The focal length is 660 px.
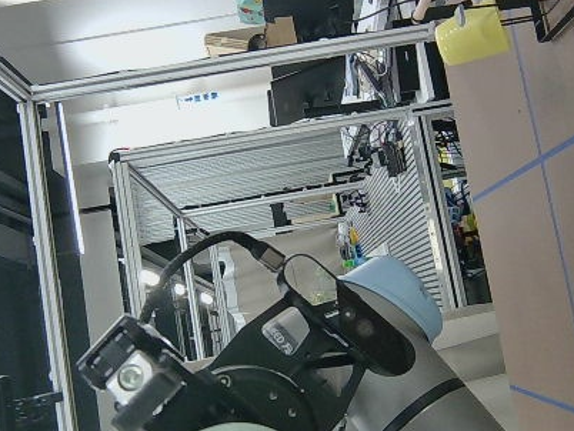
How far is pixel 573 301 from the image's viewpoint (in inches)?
39.31

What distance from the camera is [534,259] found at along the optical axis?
1.129 meters

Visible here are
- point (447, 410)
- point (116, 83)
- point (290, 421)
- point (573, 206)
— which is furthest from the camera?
point (116, 83)

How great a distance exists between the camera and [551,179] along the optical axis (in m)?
1.009

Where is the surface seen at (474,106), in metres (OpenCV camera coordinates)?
(0.375, -0.218, 1.321)

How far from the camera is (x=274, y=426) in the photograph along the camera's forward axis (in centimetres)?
35.8

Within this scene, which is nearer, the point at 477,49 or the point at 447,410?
the point at 447,410

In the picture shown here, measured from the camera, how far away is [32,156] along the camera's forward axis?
1543mm

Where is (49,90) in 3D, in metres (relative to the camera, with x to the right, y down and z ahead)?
(-0.542, -0.284, 1.512)

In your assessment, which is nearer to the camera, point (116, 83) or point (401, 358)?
point (401, 358)

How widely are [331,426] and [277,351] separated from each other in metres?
0.054

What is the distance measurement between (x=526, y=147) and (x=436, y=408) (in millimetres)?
758

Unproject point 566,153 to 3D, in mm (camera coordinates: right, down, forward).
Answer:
(400, -89, 944)

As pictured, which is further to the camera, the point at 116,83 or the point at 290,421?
the point at 116,83

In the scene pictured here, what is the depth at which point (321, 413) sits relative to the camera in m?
0.379

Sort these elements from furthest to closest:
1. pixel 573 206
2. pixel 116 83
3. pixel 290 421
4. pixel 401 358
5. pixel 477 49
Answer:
pixel 116 83 > pixel 573 206 > pixel 477 49 > pixel 401 358 > pixel 290 421

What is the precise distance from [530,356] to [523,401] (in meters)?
0.138

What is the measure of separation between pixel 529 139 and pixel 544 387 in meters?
0.455

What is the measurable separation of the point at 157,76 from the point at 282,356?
1.258m

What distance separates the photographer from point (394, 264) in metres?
0.509

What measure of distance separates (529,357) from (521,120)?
1.509ft

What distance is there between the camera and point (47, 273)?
1554 mm

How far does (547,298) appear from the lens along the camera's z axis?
109.9 cm
